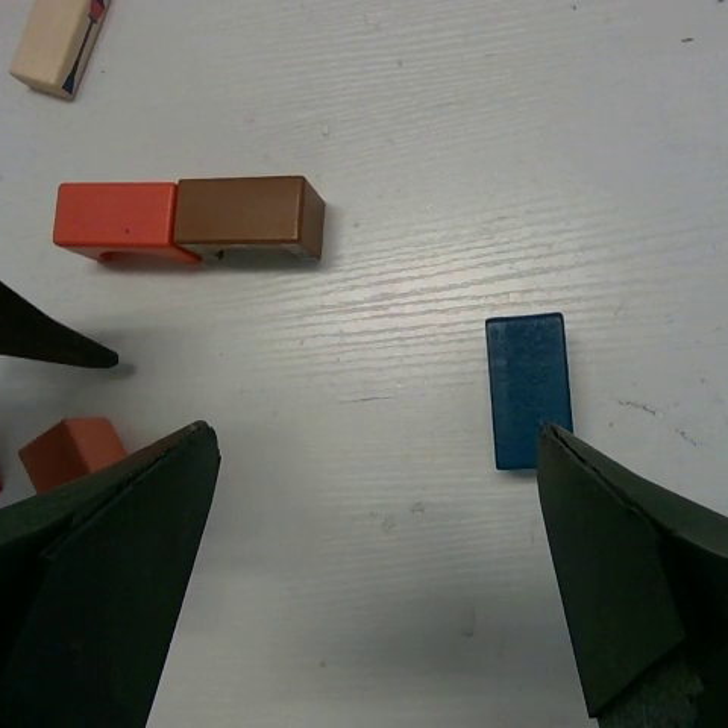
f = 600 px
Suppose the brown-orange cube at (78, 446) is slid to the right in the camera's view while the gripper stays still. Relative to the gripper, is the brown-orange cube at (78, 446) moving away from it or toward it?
toward it

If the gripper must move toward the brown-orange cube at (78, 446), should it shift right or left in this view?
left

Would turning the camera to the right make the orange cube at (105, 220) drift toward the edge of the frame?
yes

